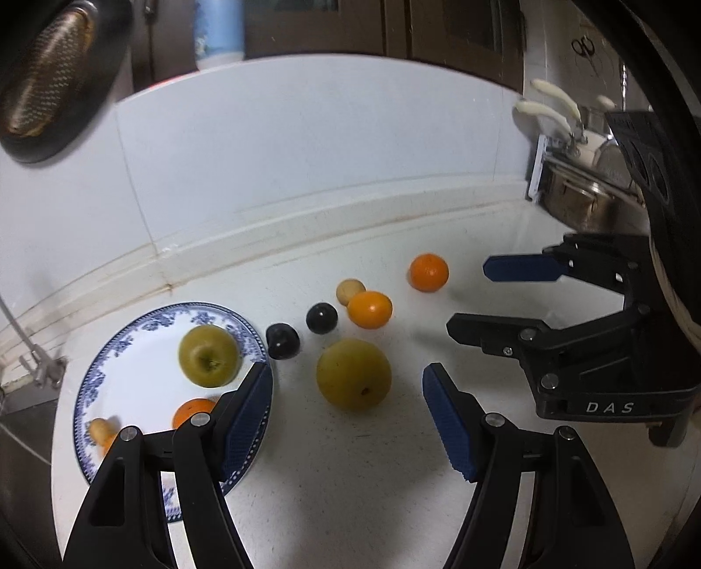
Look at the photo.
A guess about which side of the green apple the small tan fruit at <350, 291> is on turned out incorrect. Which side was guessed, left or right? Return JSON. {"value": "left"}
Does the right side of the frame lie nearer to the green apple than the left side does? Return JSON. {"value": "no"}
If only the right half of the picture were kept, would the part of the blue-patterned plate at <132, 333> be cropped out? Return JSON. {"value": "yes"}
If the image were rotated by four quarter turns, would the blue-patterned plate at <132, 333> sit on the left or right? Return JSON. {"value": "left"}
